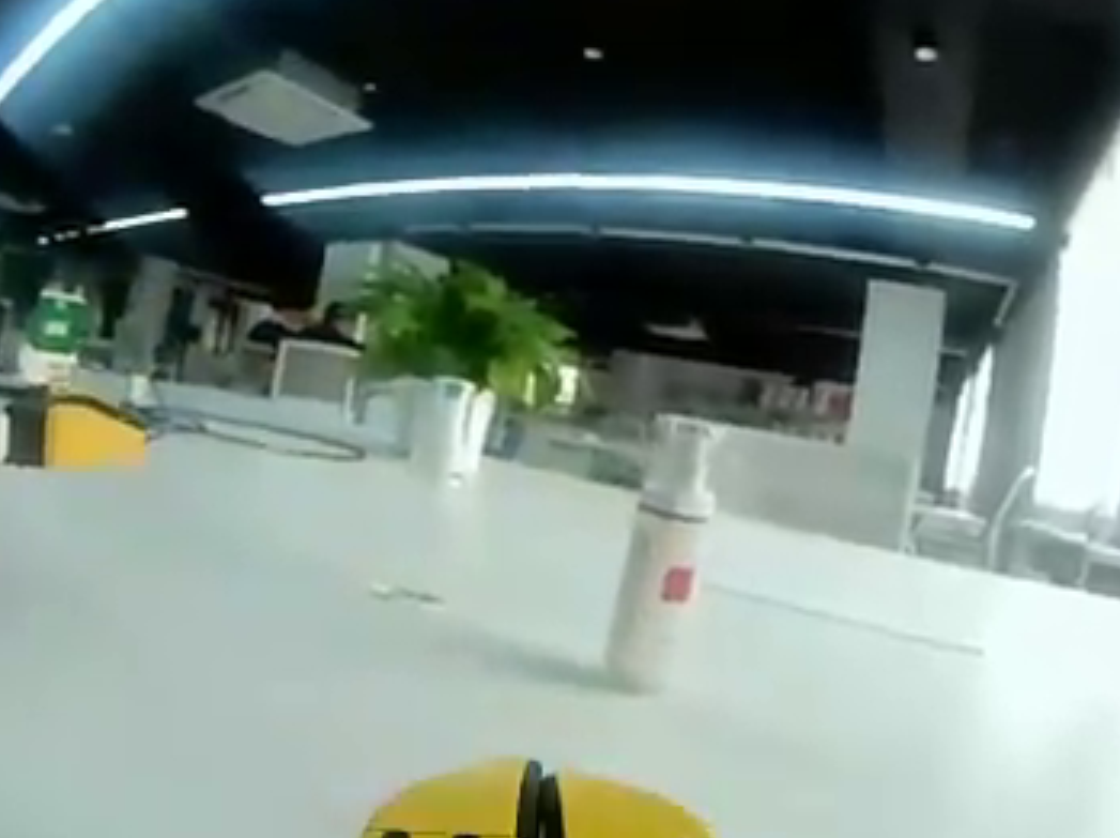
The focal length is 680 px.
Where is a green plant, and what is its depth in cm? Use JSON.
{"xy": [460, 322], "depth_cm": 94.4}
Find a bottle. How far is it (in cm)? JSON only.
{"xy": [662, 573], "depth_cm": 28.6}
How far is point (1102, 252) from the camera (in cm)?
250.5
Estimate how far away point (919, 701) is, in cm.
31.8
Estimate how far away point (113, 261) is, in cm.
436.4
